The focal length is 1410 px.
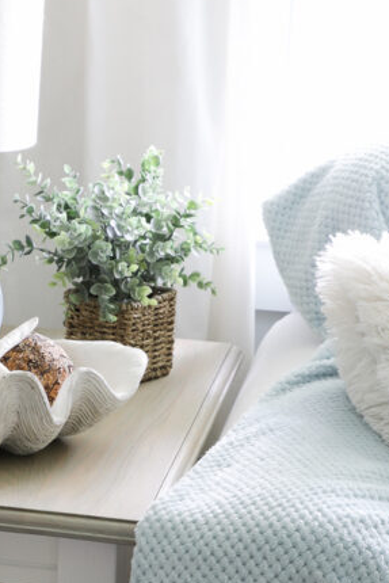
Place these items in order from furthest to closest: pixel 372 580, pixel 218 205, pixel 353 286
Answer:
pixel 218 205, pixel 353 286, pixel 372 580

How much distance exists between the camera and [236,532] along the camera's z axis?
1256 millimetres

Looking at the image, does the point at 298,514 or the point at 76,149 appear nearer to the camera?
the point at 298,514

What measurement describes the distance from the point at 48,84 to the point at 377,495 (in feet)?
3.12

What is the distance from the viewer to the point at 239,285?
6.66 feet

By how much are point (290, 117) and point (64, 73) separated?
35 cm

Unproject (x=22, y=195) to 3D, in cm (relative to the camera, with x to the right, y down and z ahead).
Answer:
(-25, -14, 203)

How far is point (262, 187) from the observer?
6.82 ft

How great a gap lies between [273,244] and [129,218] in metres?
0.23

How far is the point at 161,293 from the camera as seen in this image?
1.74 m

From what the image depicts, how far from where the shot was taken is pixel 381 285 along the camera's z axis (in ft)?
4.86

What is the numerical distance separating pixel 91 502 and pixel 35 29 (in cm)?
59

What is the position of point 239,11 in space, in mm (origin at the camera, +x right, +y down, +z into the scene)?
(59, -376, 1968)

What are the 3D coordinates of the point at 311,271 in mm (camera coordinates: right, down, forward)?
(143, -23, 1766)

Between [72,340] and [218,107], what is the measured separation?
0.50 meters

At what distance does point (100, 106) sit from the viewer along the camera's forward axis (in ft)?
6.59

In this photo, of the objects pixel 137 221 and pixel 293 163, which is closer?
pixel 137 221

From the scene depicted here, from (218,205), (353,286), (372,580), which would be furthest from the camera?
(218,205)

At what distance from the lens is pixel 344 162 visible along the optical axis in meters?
1.79

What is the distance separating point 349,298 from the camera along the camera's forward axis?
1502 millimetres

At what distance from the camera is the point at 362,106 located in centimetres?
214

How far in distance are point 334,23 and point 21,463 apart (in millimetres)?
962
